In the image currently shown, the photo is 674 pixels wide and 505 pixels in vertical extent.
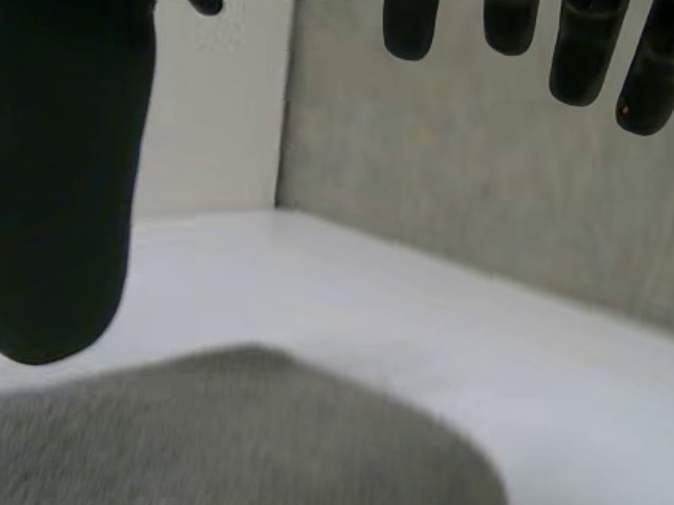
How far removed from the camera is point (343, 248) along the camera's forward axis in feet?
2.597

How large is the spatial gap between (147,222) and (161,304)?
0.296m

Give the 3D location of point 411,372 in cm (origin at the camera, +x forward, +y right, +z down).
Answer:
(46.6, 5.8, 9.2)

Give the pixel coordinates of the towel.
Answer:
[177, 499]

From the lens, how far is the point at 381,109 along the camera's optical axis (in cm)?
82.8

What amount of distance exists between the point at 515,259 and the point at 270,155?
415 mm

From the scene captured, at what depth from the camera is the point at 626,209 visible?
0.621m

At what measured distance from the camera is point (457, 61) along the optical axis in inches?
29.12

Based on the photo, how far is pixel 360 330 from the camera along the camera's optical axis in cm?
54.3

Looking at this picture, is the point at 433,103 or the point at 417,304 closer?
the point at 417,304

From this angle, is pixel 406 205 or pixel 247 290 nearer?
pixel 247 290

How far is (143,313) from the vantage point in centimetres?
53.0

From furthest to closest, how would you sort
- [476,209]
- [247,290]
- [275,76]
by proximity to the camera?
1. [275,76]
2. [476,209]
3. [247,290]

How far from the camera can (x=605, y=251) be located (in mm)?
641

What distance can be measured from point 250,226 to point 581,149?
1.439 feet

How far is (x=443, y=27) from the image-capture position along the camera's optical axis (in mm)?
746

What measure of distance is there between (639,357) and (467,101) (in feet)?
1.197

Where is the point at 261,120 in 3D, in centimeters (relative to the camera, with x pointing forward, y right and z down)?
(91.5, -11.0, -19.4)
